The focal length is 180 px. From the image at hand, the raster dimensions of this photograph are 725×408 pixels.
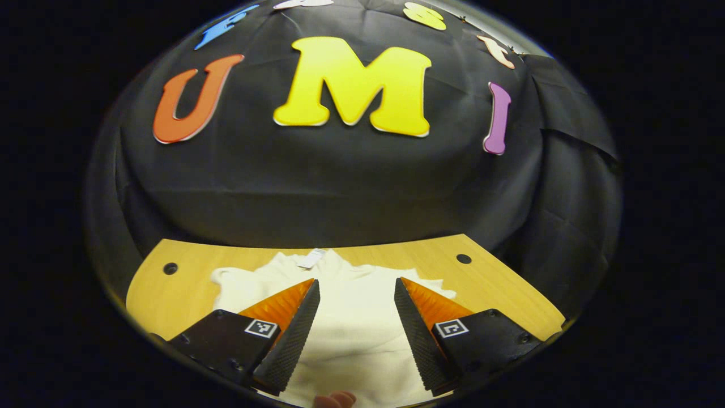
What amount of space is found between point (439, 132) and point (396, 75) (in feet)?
0.620

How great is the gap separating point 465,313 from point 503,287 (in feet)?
1.443

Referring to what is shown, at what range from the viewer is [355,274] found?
0.370m

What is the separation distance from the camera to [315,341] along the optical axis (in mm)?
193

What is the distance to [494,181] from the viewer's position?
49.1 centimetres

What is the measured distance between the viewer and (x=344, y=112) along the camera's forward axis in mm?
325

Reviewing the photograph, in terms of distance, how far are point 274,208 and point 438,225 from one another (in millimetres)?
471

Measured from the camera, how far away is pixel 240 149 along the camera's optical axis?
0.321 metres

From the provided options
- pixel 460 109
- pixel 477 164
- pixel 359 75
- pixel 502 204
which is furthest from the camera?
pixel 502 204

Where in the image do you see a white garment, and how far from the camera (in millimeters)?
[354,323], 241 millimeters

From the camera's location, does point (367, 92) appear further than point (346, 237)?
No

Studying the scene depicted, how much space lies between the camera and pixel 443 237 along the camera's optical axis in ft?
1.866

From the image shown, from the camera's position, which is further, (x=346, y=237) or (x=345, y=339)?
(x=346, y=237)

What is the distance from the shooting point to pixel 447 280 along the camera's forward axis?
1.216ft

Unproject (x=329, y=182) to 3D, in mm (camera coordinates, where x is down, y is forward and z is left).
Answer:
(-64, 390, 67)

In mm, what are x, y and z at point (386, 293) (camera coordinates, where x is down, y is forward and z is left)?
(192, 320, -50)

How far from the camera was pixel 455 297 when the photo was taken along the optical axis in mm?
315

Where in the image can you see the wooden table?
(170, 292)

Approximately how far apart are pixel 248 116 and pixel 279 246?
1.242 ft
